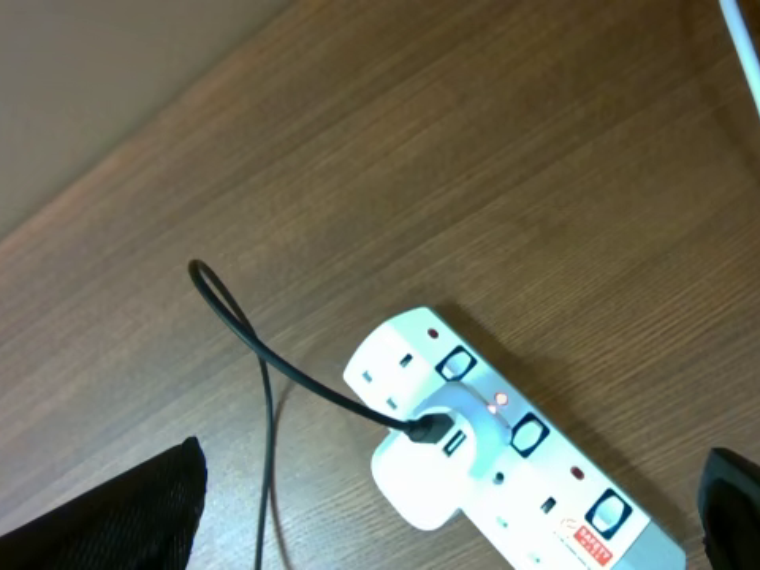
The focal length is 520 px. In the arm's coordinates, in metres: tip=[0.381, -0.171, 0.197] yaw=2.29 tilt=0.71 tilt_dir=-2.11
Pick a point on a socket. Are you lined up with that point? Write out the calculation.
Socket: at (561, 477)
Going straight down, the gripper lands at: (544, 434)
Error right in the picture ≈ 0.008 m
Error up in the picture ≈ -0.020 m
Picture right, in the arm's axes = (cos(yaw), sin(yaw)) = (cos(2.29), sin(2.29)) = (-0.659, 0.752)
Picture up, in the arm's axes = (-sin(yaw), cos(yaw)) = (-0.752, -0.659)
Move = error right × picture right + error up × picture up = 0.008 × (-0.659, 0.752) + (-0.020) × (-0.752, -0.659) = (0.010, 0.019) m
New position = tip + move = (0.381, -0.171) + (0.010, 0.019) = (0.391, -0.152) m
Length of the move = √(0.010² + 0.019²) = 0.021 m
Lined up (within 0.02 m)? 0.021 ≥ 0.02, so no
